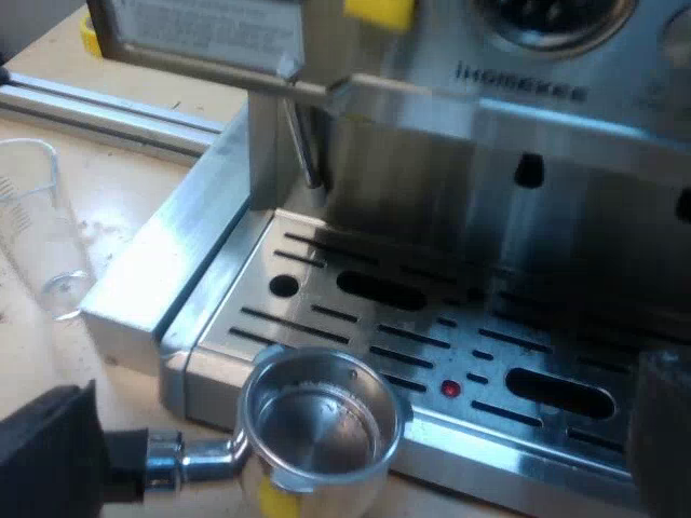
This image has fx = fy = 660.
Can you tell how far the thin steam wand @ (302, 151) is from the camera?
15.3in.

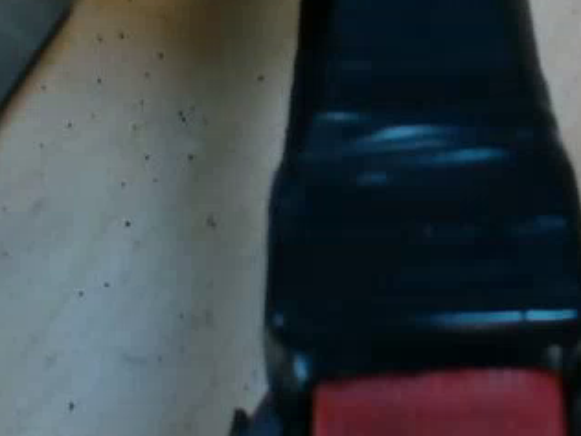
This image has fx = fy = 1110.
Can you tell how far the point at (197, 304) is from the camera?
9.4in.

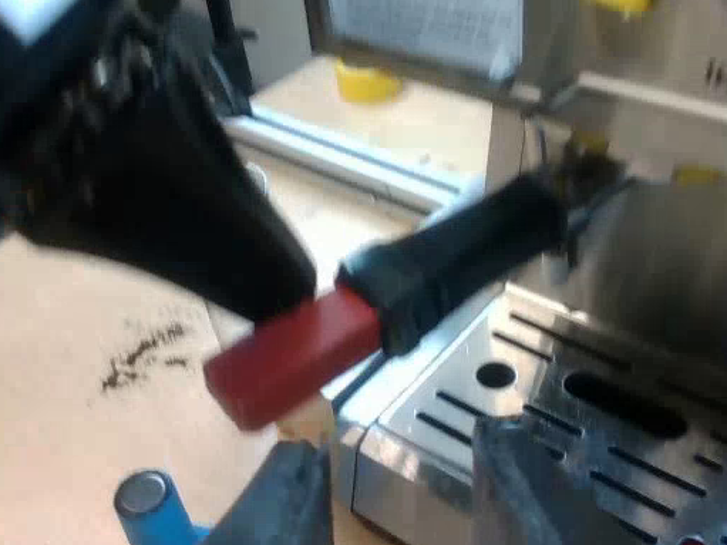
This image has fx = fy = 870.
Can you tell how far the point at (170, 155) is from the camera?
8.2in.

